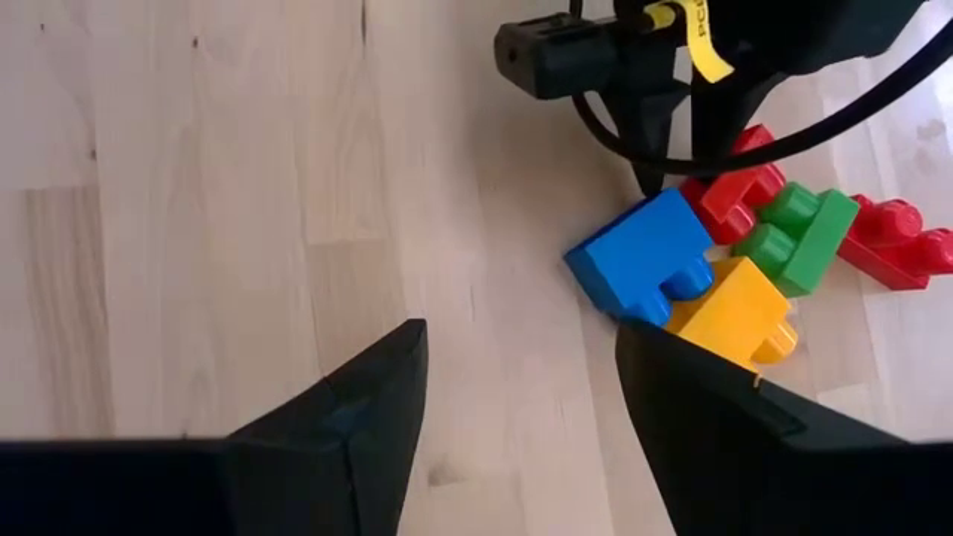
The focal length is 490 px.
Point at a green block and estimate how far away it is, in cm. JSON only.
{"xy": [792, 244], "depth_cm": 26.5}
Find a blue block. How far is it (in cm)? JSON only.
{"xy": [641, 267], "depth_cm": 24.5}
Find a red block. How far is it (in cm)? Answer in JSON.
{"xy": [901, 253], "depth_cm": 28.1}
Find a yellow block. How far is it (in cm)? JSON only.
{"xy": [733, 322], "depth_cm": 25.0}
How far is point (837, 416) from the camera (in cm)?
6.3
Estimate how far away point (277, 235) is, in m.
0.246
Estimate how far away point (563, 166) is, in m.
0.278
